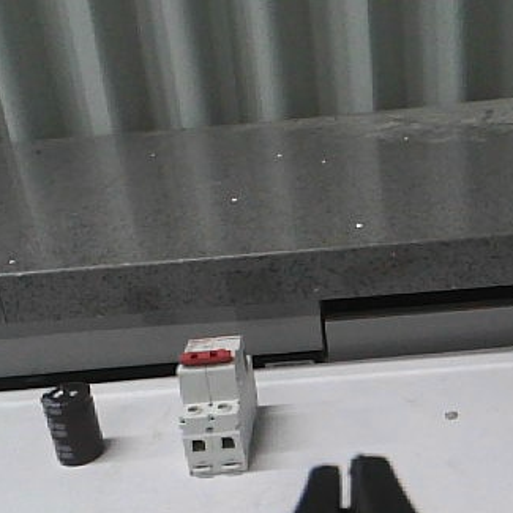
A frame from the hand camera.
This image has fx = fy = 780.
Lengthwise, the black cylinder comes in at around five centimetres.
